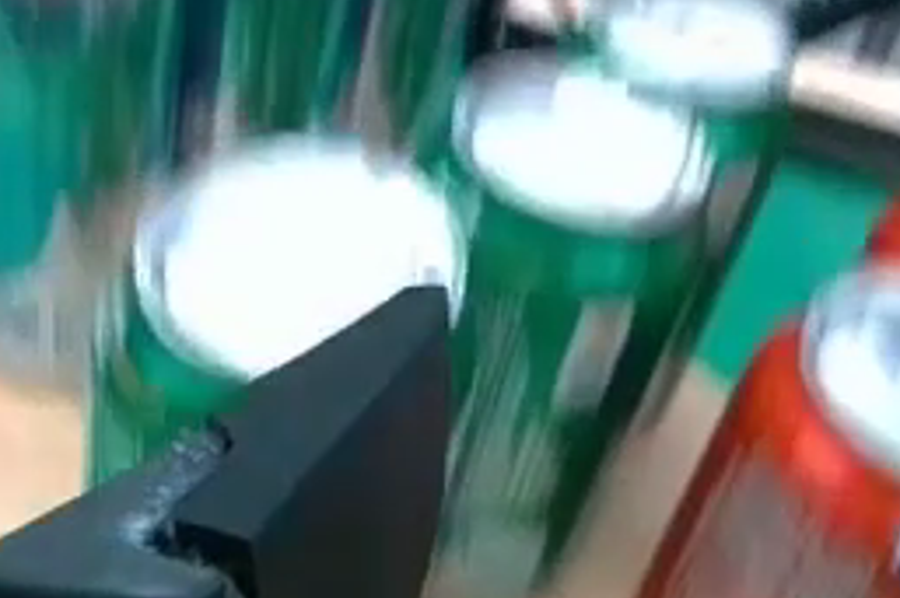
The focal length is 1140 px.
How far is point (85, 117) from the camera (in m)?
0.255
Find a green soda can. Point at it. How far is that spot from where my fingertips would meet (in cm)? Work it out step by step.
Where the fingertips would meet: pixel (699, 356), depth ≈ 11.0 cm
Green soda can: pixel (309, 229), depth ≈ 18.7 cm
Ahead = object depth - fingertip depth = 18.7 - 11.0 = 7.7 cm
Right of the fingertips ≈ -5.7 cm
Down from the fingertips ≈ -0.7 cm
Distance = sqrt(ahead^2 + right^2 + down^2) = sqrt(7.7^2 + (-5.7)^2 + (-0.7)^2) = 9.6 cm
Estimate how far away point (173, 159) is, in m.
0.304
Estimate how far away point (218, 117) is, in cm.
30.3
